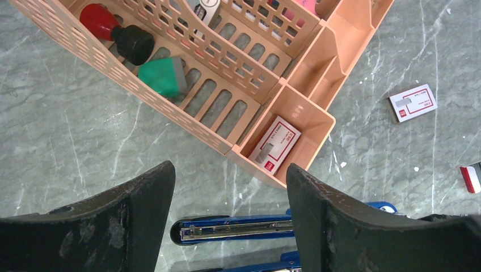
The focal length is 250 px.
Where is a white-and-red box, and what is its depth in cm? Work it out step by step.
Position in the image: (269, 153)
Endpoints: (262, 136), (287, 154)
Span in the image = √((287 - 262)² + (154 - 136)²) = 31 px
Real span ≈ 3.7 cm
Distance = focal length × real span / span in the image = 250 × 3.7 / 31 = 29.8 cm
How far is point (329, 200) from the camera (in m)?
0.086
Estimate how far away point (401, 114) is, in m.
0.340
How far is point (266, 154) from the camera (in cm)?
29.7
